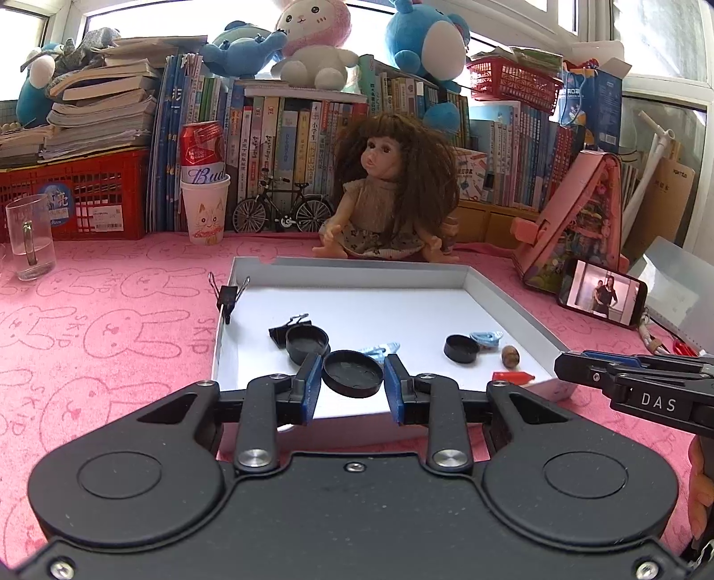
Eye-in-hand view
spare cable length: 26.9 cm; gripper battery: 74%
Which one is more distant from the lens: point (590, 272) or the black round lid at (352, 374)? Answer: Point (590, 272) is the more distant one.
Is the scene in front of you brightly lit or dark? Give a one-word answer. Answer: Bright
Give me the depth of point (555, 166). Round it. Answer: That's 64 cm.
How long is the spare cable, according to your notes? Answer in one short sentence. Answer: The spare cable is 26.9 cm long.
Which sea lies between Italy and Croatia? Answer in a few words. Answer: The Adriatic Sea
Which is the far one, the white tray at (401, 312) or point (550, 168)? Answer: Point (550, 168), by depth.
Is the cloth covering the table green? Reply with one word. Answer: No
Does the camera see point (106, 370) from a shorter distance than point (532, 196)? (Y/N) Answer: Y.
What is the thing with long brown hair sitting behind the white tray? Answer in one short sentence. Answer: It is a doll.
